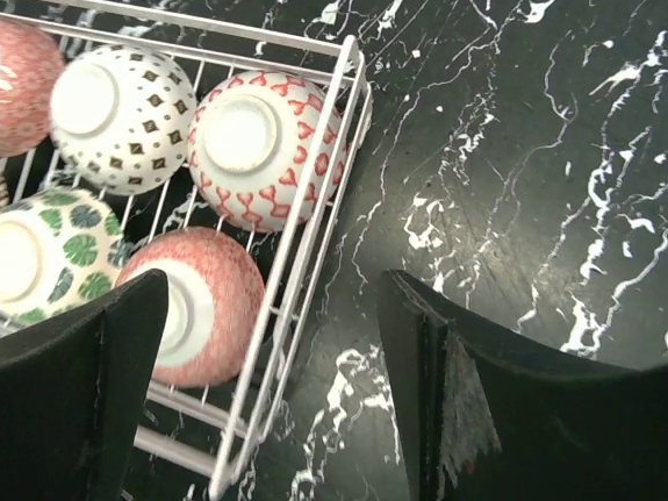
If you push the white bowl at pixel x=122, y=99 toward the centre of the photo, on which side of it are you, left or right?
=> Left.
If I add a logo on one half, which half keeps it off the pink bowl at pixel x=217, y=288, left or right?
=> Right.
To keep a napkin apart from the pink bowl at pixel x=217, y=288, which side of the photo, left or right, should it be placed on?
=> Right.
